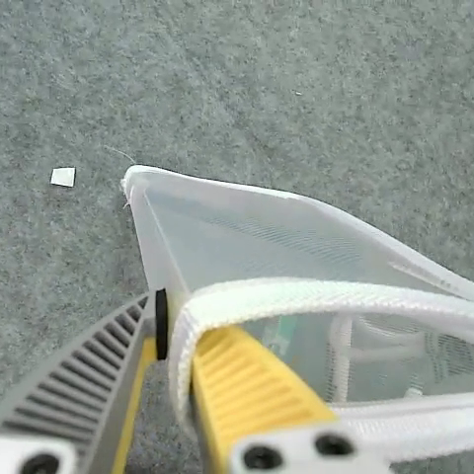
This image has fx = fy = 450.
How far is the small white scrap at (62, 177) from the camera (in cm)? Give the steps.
Real span ≈ 1.6 cm
Edge pixels: (50, 177), (75, 177)
Span in the image = 75 − 50 = 25 px
Distance from the camera = focal length × real span / span in the image = 450 × 1.6 / 25 = 28.8 cm
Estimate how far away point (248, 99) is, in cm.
33.3
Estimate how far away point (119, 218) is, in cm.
30.2
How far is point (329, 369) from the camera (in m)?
0.247
